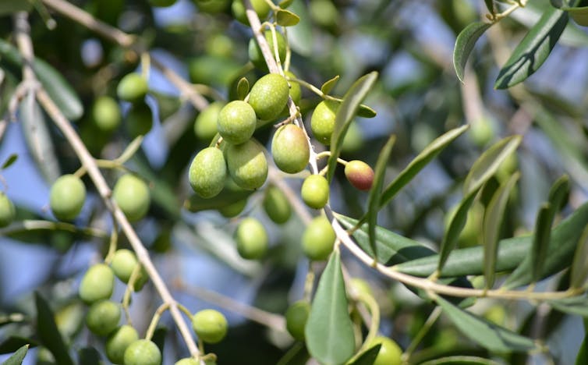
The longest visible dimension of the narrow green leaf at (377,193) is 5 centimeters.
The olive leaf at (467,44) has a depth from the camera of 50 centimeters.
